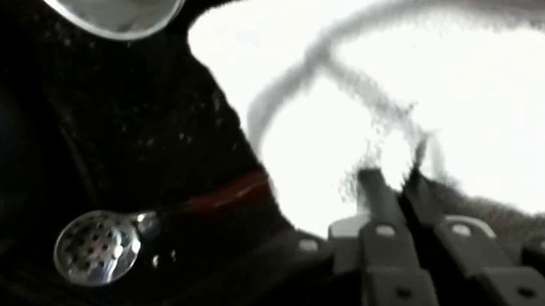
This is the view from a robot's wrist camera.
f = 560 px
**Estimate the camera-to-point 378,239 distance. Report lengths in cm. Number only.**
12.1

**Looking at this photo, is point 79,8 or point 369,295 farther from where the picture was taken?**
point 79,8

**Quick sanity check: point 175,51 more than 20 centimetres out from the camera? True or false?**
True

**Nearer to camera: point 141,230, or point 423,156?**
point 423,156

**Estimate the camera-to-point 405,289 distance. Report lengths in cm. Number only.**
9.8

